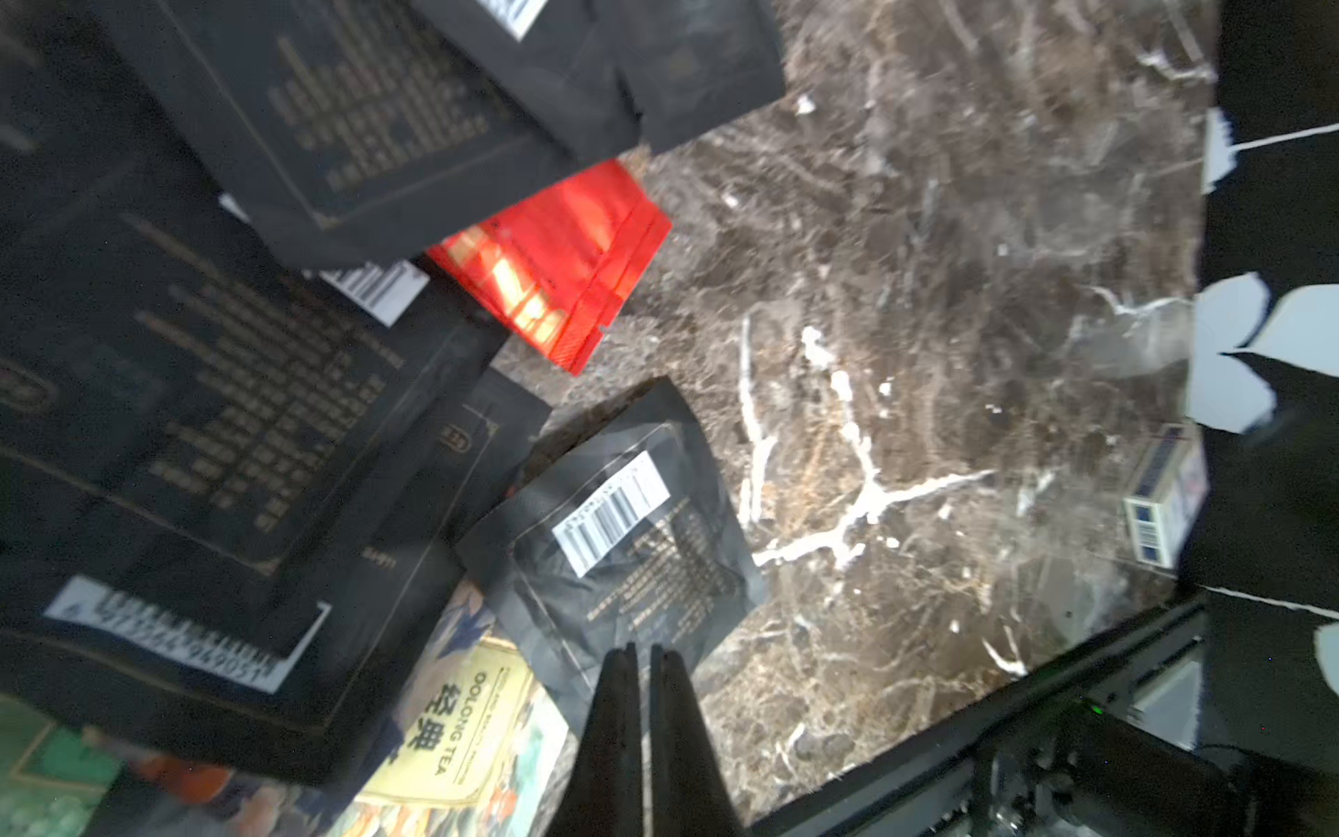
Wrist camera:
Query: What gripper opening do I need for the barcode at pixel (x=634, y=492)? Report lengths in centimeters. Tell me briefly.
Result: I'd say 1.6 centimeters.
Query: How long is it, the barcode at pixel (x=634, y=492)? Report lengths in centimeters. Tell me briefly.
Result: Probably 3.5 centimeters.
